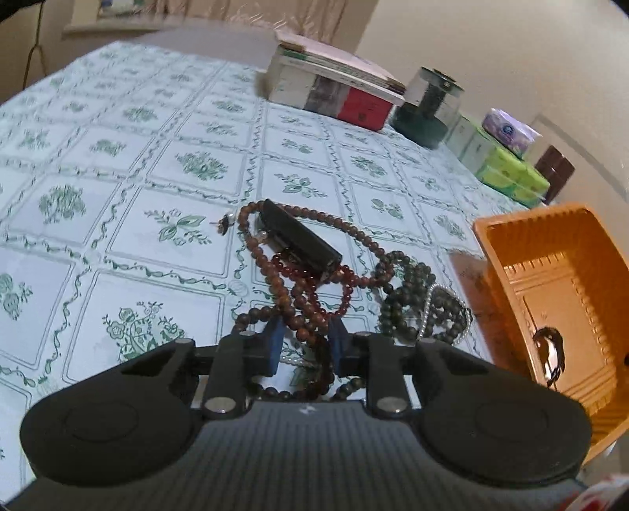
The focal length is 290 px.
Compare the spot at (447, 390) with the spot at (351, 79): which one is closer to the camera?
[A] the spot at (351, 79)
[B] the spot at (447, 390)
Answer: [B] the spot at (447, 390)
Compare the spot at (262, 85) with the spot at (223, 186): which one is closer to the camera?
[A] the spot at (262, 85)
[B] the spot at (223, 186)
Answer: [B] the spot at (223, 186)
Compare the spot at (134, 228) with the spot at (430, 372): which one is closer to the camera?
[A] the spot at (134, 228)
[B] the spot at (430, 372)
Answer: [B] the spot at (430, 372)
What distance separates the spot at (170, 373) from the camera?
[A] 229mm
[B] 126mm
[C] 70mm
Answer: [C] 70mm
